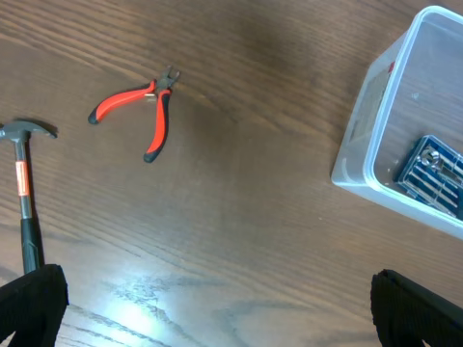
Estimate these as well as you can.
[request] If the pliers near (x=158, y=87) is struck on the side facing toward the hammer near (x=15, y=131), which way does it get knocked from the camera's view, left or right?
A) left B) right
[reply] B
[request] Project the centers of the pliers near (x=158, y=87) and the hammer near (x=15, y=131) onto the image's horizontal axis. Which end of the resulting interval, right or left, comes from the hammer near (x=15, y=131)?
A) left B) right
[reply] A
